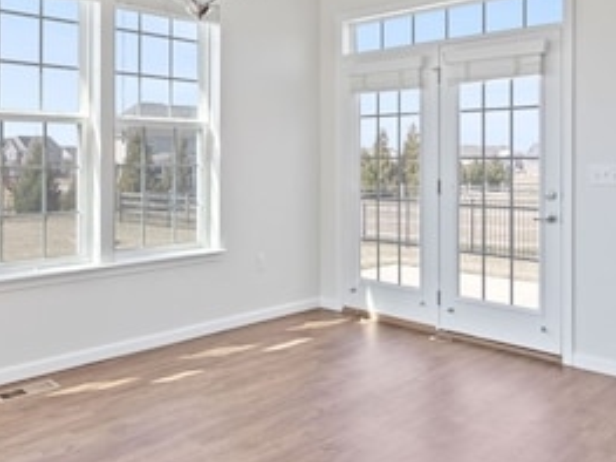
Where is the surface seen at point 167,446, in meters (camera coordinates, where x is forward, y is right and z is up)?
(2.98, -0.64, -0.95)

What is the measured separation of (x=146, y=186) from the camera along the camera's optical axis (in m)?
4.38

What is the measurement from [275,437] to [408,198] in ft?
8.40

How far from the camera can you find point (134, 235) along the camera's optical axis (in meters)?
4.32

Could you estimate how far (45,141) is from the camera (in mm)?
3748

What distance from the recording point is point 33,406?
3.33m

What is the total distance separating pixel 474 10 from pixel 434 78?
1.76 ft

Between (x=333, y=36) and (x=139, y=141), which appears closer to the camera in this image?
(x=139, y=141)

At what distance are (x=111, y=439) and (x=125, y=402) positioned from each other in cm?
45

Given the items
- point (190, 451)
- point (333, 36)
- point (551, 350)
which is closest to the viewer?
point (190, 451)

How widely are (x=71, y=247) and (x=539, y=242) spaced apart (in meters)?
2.99

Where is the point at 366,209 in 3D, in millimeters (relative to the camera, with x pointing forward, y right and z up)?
(5493, 440, 192)

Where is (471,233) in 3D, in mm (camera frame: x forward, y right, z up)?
(4868, 1109, 8)

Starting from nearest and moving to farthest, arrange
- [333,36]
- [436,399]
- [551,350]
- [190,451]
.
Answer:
[190,451] → [436,399] → [551,350] → [333,36]

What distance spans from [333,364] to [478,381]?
84cm

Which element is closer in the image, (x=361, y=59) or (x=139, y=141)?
(x=139, y=141)

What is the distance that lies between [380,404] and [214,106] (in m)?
2.36

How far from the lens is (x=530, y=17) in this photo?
14.7ft

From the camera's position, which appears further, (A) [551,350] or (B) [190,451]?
(A) [551,350]

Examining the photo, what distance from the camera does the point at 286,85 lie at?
5295mm

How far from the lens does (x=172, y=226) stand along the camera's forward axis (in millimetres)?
4588

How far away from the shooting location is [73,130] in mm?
3875

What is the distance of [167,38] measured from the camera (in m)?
4.39
